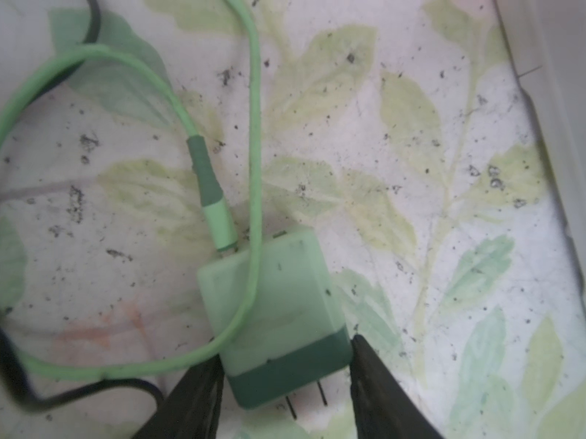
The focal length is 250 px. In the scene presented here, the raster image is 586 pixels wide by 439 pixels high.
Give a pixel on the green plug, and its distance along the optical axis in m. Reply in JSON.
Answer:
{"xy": [272, 315], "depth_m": 0.076}

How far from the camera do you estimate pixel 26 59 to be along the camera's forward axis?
83mm

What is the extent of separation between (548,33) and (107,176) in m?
0.179

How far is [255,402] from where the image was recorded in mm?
75

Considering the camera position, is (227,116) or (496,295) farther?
(496,295)

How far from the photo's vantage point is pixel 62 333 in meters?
0.091

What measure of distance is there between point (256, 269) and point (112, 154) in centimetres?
6.8

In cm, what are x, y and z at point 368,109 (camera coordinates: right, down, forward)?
(3.2, -4.4, 10.4)

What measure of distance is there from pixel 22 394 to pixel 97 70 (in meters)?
0.114

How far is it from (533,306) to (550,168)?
63 millimetres

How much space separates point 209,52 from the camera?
0.305 feet

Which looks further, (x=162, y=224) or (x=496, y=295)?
(x=496, y=295)

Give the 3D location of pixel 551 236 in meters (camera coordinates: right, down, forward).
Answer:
(0.126, 0.008, 0.123)

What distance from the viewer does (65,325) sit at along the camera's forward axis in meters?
0.091

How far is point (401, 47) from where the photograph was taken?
0.105 meters

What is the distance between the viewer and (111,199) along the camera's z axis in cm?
9.1

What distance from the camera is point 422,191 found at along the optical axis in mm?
111
